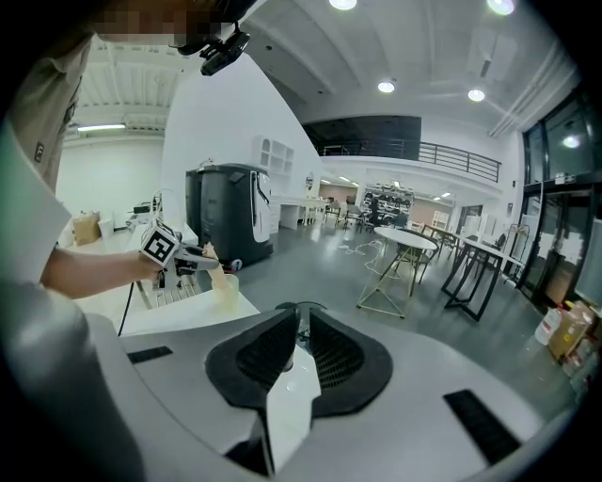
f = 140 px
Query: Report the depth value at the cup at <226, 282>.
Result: It's 38 centimetres away.
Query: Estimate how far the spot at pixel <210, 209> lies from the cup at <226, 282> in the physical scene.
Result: It's about 114 centimetres.
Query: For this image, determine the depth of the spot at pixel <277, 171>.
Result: Somewhere near 290 centimetres.
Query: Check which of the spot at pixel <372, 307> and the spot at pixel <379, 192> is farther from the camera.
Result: The spot at pixel <379, 192> is the farther one.
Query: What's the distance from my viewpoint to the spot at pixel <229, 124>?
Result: It's 185 centimetres away.
